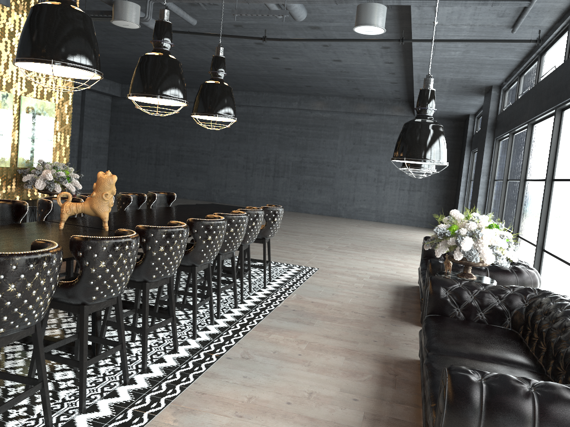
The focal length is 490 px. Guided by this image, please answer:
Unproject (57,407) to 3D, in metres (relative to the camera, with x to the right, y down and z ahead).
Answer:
(-1.41, 1.23, 3.06)

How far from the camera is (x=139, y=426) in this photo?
2933 mm

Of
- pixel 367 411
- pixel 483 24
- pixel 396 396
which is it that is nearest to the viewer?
pixel 367 411

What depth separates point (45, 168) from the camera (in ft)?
24.2

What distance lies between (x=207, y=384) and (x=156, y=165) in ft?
56.5

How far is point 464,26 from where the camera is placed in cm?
688

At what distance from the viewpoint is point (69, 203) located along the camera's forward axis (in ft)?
13.8

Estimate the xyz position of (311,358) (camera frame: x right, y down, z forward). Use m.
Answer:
(0.23, 1.30, 4.26)

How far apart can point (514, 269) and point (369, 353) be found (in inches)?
75.3

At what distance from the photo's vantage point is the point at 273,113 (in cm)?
1855

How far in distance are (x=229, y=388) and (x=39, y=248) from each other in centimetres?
167

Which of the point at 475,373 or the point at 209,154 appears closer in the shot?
the point at 475,373

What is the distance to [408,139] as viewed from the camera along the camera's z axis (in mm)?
3326

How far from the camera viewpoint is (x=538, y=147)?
7.03 m

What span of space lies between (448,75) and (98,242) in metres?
8.95

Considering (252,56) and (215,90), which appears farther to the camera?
(252,56)

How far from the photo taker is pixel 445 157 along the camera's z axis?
131 inches

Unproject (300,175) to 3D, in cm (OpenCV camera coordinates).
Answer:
(59, -121, 1840)

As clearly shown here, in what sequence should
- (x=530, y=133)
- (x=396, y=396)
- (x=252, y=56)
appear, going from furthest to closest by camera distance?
1. (x=252, y=56)
2. (x=530, y=133)
3. (x=396, y=396)

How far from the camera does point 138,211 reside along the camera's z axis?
19.6ft

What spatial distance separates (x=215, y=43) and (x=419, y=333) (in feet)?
30.0

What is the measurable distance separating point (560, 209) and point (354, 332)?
2.78m
